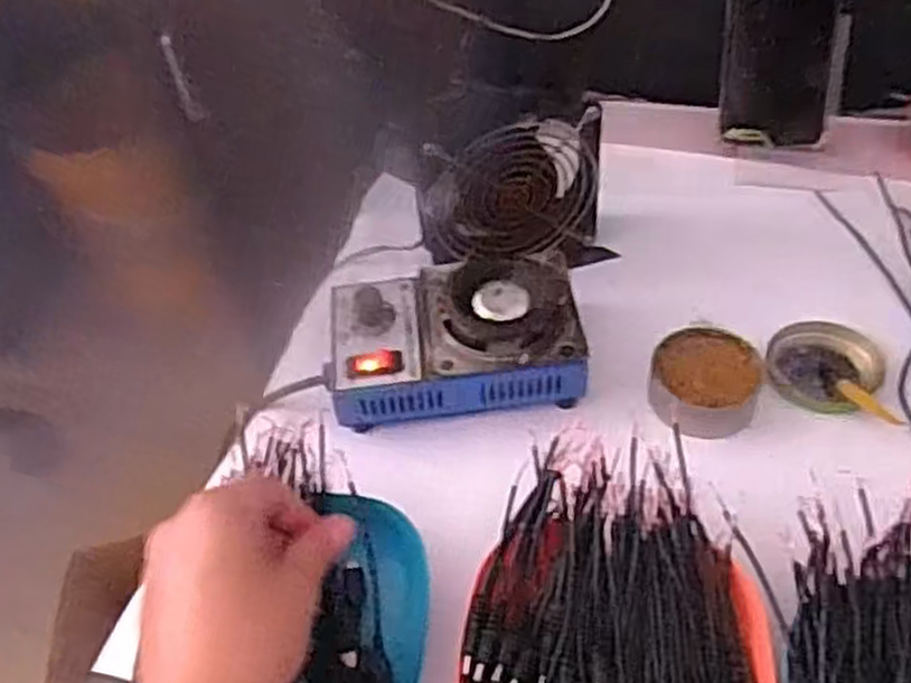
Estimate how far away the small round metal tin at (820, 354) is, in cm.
54.7
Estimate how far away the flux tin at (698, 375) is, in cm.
52.4
